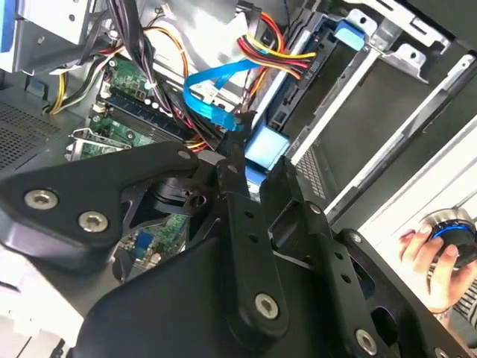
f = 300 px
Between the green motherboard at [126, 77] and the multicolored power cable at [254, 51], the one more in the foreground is the multicolored power cable.
